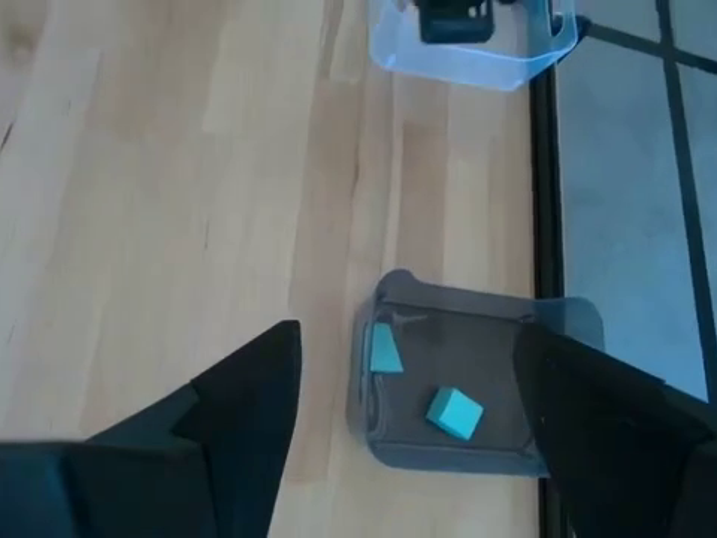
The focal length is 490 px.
### Taking depth into account, what's the distance between the surface at (x=650, y=153) and the surface at (x=469, y=316)? Answer in cm.
160.8 centimetres

### Which object, the surface at (x=650, y=153) or the surface at (x=432, y=38), has more distance to the camera?
The surface at (x=650, y=153)

### Not the pixel distance, the real one: how far is the surface at (x=432, y=38) from the surface at (x=505, y=363)? Answer in cm.
29.1 centimetres

### What distance is the surface at (x=714, y=232) from the camera at? Answer in cm.
166.2 centimetres

### Not the pixel distance, the real one: how far is the surface at (x=212, y=73) from the surface at (x=714, y=232)? Answer in cm.
183.3 centimetres

### Does the surface at (x=469, y=316) fall at a range of less than 30 centimetres from the camera?
No

